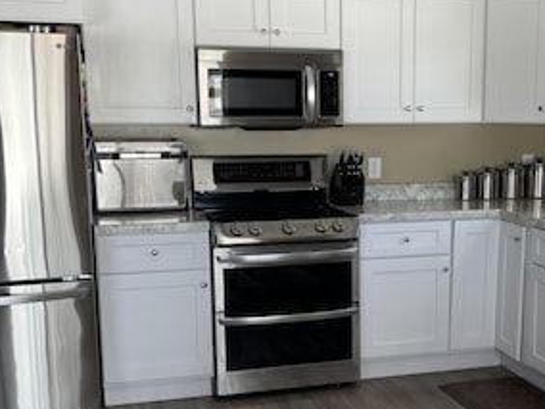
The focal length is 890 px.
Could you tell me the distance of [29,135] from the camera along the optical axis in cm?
404

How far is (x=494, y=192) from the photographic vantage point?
5244mm

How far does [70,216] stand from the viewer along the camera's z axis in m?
4.12

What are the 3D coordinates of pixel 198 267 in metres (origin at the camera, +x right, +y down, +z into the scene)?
(-0.36, 0.32, 4.47)

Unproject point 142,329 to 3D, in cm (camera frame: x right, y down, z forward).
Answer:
(-63, 62, 443)

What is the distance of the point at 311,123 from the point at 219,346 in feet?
4.19

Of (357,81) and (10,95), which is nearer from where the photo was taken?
(10,95)

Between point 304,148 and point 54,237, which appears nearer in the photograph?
point 54,237

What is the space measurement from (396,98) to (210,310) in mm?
1581

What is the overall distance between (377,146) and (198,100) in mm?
1158

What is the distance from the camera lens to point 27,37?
398cm

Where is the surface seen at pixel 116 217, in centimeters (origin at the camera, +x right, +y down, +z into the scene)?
(-77, 7, 458)

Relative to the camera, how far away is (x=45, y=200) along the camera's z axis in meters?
4.08

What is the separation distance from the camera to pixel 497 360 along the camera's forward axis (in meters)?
4.96

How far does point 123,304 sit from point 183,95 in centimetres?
111

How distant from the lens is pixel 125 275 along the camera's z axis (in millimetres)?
4389

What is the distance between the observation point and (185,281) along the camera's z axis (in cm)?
446

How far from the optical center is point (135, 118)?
15.3ft

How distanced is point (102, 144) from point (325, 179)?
1224mm

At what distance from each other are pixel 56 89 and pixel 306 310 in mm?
1589

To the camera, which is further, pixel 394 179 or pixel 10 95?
pixel 394 179
